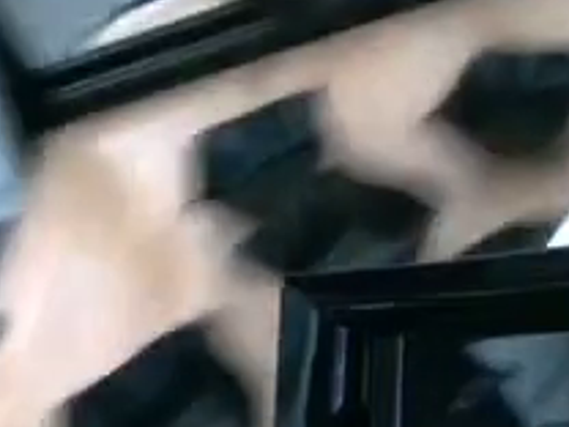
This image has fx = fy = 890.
### How far does the camera sit from the point at (403, 376), in inches? Roughly is fine. Write numbers in words.
five inches

### How far off is the point at (392, 108) from whoever took this picture, in inches? Roughly is fine. Write numbers in words.
twenty-three inches

### What distance is the point at (433, 149) from the camera at, in inches? Roughly is fine. Write numbers in words.
twenty-one inches

### What's the straight distance from the point at (272, 108) over to the point at (83, 324), in inches? Roughly is fine. Write numbers in words.
seven inches

### So how far is the point at (433, 149) from the point at (403, 376), in inches? Roughly is fine. Write numbers in words.
sixteen inches

### Does the point at (83, 324) fall at a range of less than 10 inches from the camera?
no

### What's the z-distance of the point at (392, 86) from the camera, in inches? Roughly is fine. Write numbers in words.
twenty-four inches

### Along the viewing direction, how far away is the point at (113, 275), in inches? Roughly is fine. Write numbers in words.
twenty-two inches

